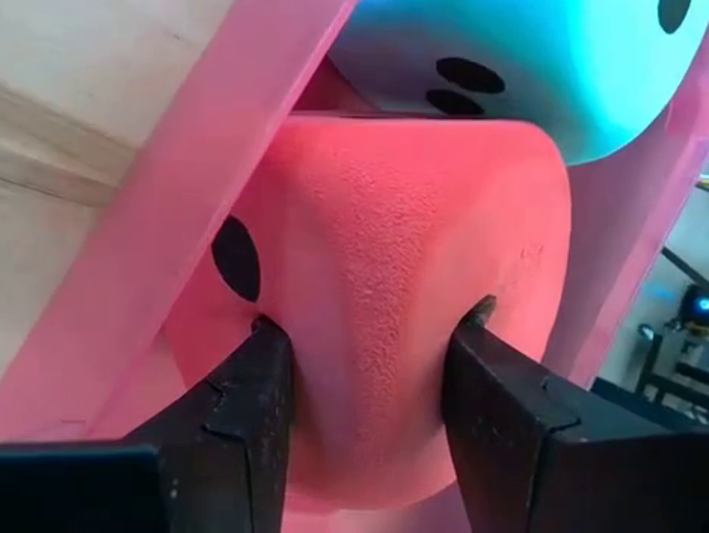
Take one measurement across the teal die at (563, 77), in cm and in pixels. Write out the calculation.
Physical size ≈ 8.7 cm
Opposite edges: (346, 77), (682, 77)
Apparent size = 682 - 346 = 336 px
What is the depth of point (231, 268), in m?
0.10
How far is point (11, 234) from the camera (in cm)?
11.8
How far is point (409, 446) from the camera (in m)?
0.09
